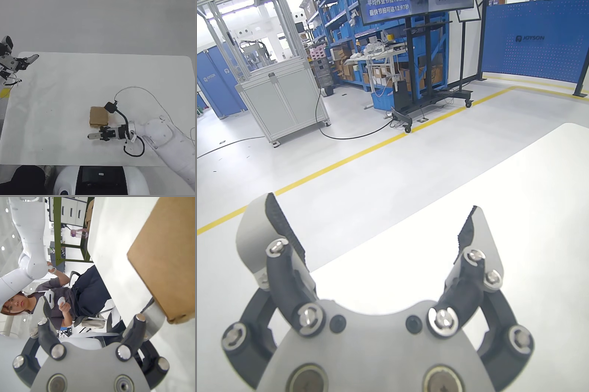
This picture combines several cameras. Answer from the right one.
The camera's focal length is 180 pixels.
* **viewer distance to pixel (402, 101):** 2.25 meters
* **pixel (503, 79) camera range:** 3.08 meters
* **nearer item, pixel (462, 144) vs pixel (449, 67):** pixel (462, 144)
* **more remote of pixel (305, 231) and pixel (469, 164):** pixel (469, 164)
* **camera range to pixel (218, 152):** 2.68 meters
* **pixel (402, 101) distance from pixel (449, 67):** 1.26 meters
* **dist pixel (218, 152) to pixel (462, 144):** 3.76 meters
